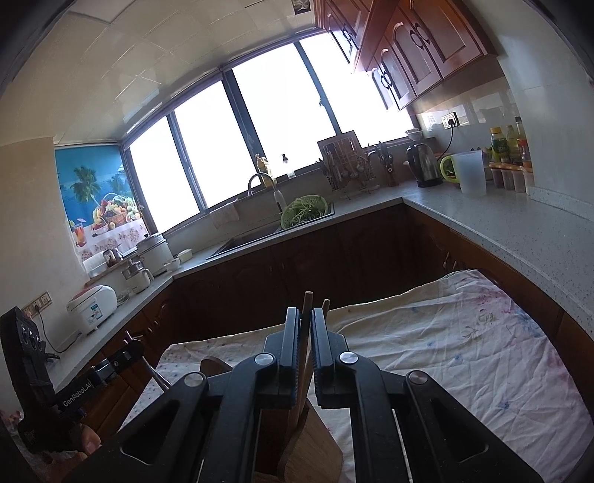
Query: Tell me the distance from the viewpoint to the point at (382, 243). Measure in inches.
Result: 42.8 inches
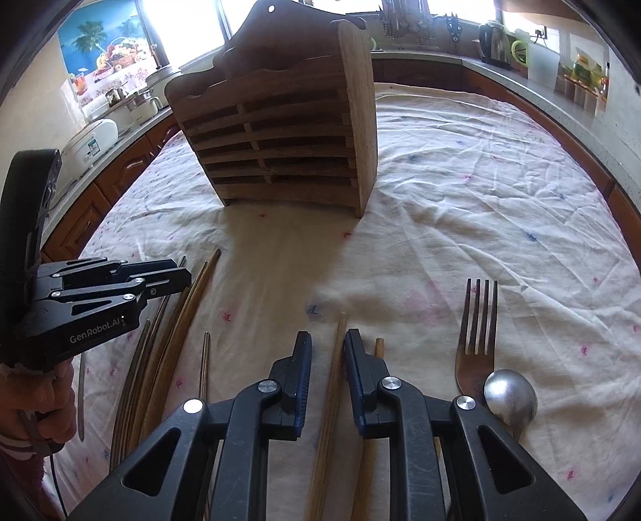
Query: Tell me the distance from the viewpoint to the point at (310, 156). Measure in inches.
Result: 5.9 inches
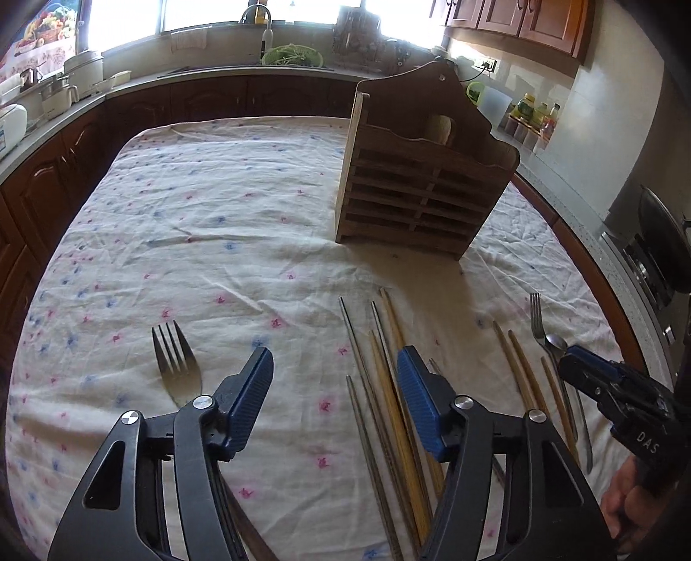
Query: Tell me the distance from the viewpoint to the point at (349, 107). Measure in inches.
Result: 39.2 inches
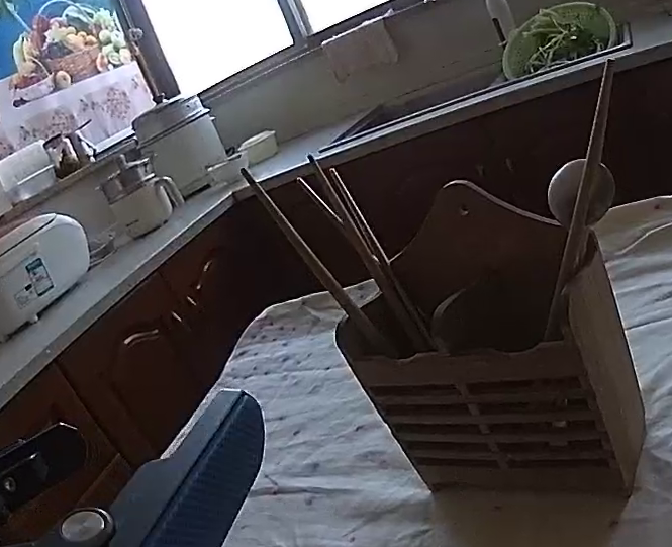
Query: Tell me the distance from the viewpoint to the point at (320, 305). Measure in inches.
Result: 29.8 inches
